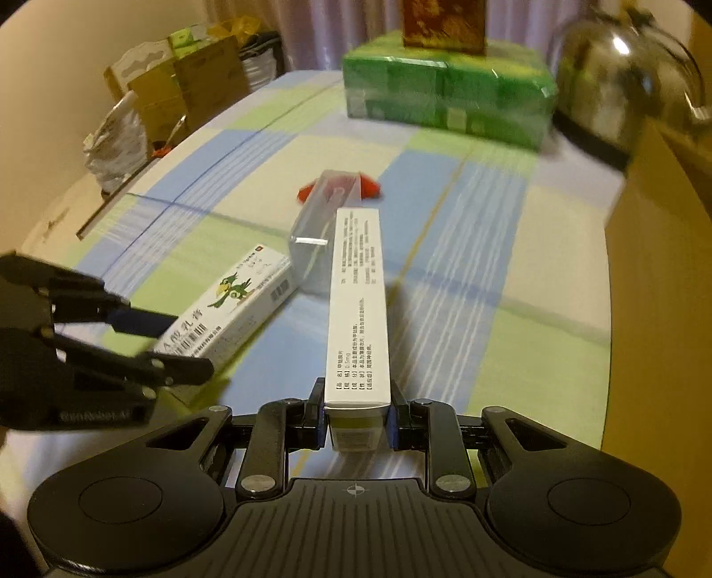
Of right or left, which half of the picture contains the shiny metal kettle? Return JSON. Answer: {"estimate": "right"}
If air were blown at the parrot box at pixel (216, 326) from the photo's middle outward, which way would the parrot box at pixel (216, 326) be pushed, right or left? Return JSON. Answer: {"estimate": "left"}
